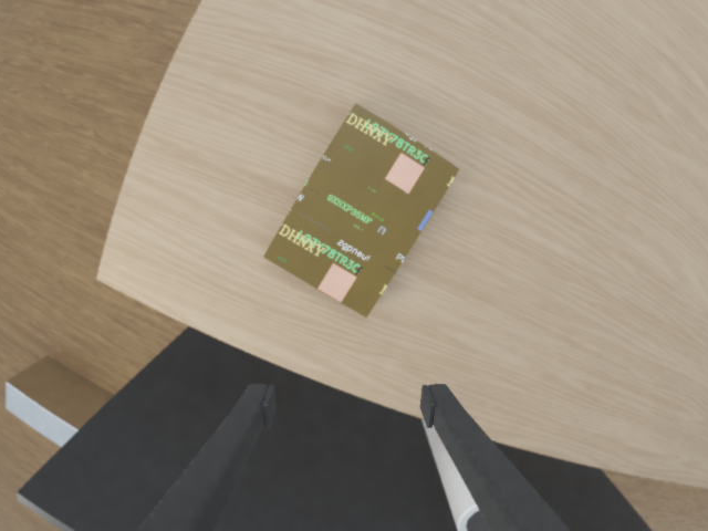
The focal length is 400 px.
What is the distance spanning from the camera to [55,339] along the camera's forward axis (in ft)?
4.577

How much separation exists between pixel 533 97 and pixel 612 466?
0.592m

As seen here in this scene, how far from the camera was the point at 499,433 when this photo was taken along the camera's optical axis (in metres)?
0.492

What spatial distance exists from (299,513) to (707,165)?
2.896 ft

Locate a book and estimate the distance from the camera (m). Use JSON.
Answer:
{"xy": [361, 210], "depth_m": 0.414}

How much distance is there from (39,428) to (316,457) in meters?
1.241

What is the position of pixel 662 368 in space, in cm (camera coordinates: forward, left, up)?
(48.8, -49.1, -16.3)

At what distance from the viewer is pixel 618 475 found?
1.622 meters

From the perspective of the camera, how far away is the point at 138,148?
411 mm

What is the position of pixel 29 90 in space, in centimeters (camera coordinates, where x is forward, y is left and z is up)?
(119.3, 138.7, 75.9)

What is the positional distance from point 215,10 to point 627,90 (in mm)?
535

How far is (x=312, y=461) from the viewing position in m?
0.760

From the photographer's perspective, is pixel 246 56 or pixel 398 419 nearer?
pixel 246 56

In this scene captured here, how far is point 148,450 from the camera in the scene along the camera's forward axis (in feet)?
1.883

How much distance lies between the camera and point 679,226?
448mm

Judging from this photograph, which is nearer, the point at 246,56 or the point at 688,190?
the point at 246,56

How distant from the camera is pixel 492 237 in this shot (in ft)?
1.453
